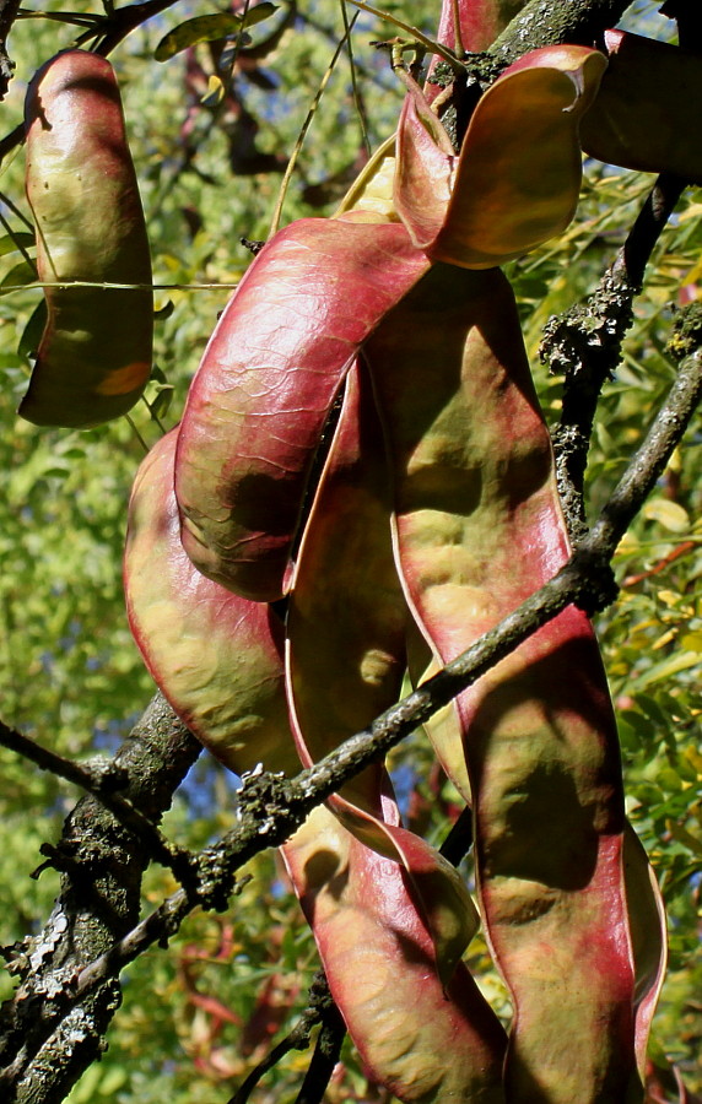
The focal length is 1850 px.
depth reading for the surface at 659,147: 45.4 centimeters
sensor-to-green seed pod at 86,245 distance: 44.7 centimeters
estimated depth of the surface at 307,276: 39.3 centimeters
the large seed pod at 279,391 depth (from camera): 39.1 centimeters
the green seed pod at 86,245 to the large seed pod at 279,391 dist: 8.4 centimeters
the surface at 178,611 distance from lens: 44.3 centimeters
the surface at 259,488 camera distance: 39.3 centimeters
